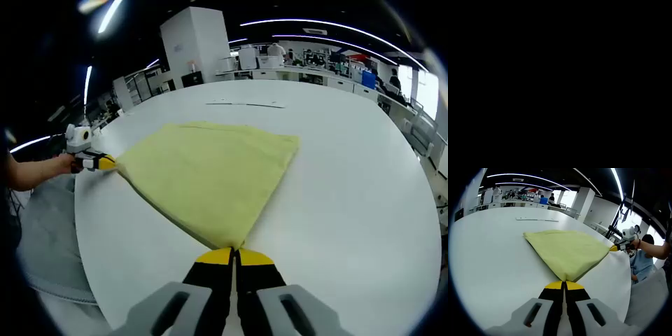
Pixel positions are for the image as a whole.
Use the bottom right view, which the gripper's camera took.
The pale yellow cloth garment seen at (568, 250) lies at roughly 21.9 centimetres from the camera.
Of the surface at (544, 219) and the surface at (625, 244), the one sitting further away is the surface at (544, 219).
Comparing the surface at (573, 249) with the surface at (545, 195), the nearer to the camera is the surface at (573, 249).
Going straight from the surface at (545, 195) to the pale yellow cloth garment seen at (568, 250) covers 751.8 centimetres.
